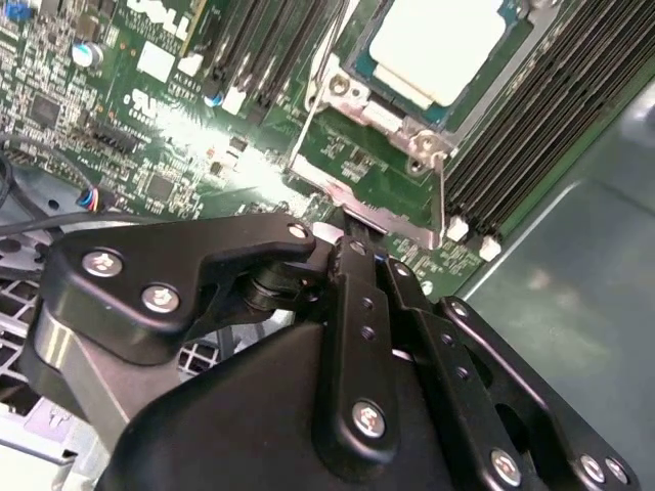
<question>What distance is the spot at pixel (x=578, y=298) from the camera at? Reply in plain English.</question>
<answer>Close to 15.9 centimetres.</answer>
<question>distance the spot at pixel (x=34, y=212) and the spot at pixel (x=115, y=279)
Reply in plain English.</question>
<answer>About 17.2 centimetres.</answer>
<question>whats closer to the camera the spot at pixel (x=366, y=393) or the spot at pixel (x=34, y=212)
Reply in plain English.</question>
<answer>Closer: the spot at pixel (x=366, y=393)</answer>
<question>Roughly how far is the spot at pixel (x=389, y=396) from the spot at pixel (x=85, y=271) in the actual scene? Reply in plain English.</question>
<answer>Straight line: 5.5 centimetres.</answer>
